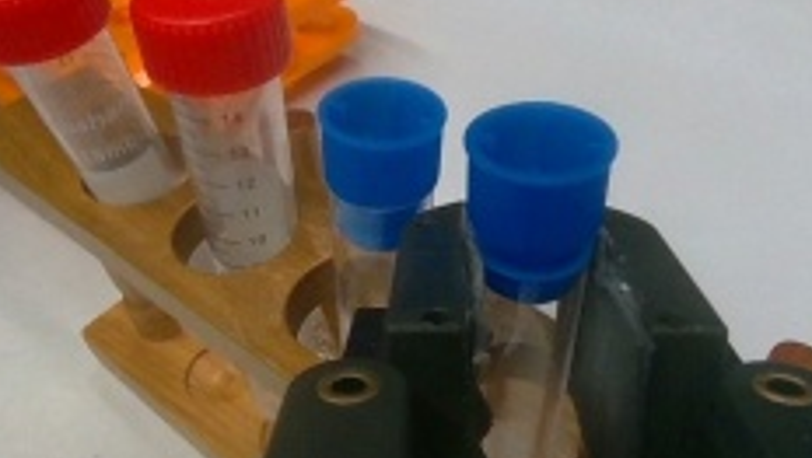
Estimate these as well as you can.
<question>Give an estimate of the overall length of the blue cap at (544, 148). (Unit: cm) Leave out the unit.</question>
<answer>1.9</answer>
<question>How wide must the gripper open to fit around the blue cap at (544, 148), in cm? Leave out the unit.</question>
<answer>1.3</answer>
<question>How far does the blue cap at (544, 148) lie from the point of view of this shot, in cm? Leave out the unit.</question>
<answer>7.0</answer>
